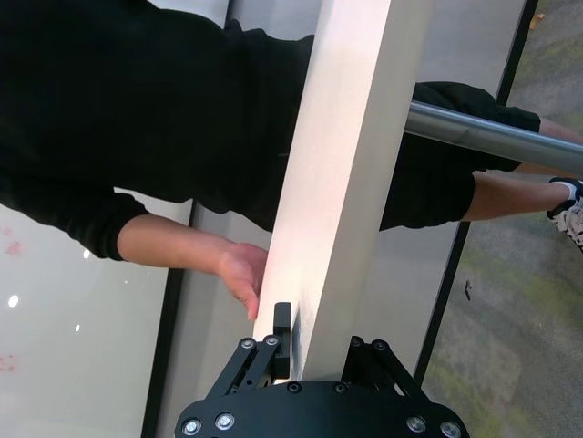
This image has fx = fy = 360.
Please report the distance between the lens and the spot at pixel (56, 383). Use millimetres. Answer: It's about 1290mm away.
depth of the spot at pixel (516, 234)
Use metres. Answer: It's about 1.087m away.
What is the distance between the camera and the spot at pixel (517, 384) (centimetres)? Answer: Somewhere near 98.0cm.
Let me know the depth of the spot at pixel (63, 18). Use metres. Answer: Its depth is about 0.508m.
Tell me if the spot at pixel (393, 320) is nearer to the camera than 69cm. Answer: no
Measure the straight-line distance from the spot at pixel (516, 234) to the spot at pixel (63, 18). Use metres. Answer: approx 1.223m
